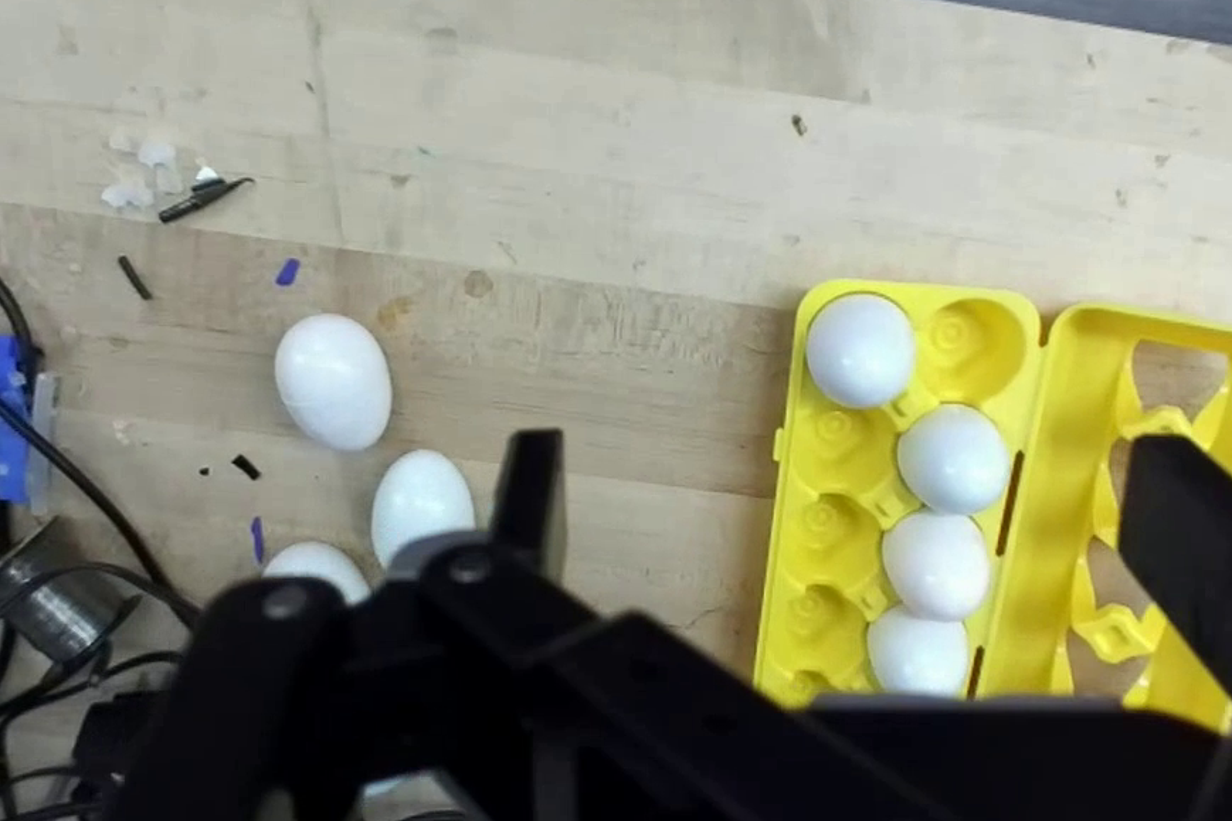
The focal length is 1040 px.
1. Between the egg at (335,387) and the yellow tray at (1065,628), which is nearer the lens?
the egg
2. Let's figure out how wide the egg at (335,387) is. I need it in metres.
0.045 m
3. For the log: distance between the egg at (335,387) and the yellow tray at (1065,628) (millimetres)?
356 mm
